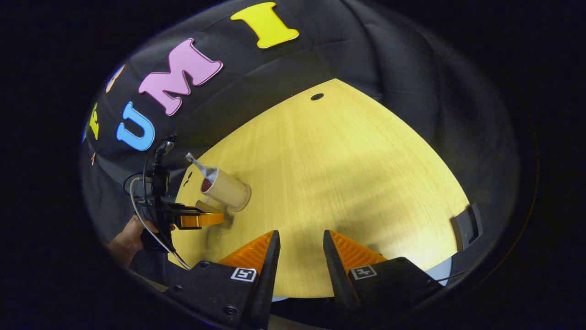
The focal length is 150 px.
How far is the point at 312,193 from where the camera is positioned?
0.271m

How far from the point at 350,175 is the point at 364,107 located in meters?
0.227

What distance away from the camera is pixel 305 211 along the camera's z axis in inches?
10.06

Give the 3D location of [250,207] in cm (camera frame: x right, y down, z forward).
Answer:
(-10.6, 10.5, 33.4)

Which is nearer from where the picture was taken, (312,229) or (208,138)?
(312,229)

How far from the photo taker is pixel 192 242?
376mm

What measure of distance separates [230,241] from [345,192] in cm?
29.9

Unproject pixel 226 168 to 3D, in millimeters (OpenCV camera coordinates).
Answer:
(-250, 0, 505)

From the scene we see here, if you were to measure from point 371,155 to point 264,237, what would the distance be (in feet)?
0.771

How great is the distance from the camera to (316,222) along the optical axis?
0.765ft

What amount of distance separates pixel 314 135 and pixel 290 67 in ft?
1.240

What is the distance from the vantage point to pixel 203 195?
49.9 cm

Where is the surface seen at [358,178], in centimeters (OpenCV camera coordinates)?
(11.2, 1.9, 23.7)

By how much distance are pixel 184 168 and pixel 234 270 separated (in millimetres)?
1012

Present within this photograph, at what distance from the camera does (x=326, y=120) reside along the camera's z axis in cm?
37.2

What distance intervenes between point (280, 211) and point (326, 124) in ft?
0.879

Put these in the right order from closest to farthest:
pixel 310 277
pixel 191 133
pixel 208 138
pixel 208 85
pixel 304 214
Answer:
1. pixel 310 277
2. pixel 304 214
3. pixel 208 85
4. pixel 191 133
5. pixel 208 138

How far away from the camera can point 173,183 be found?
777mm

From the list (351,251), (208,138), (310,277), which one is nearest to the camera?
(351,251)

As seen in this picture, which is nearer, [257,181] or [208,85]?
[257,181]

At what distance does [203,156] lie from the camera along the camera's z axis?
75.9 cm

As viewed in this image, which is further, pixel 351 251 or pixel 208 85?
pixel 208 85

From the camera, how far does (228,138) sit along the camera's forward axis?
0.677 meters
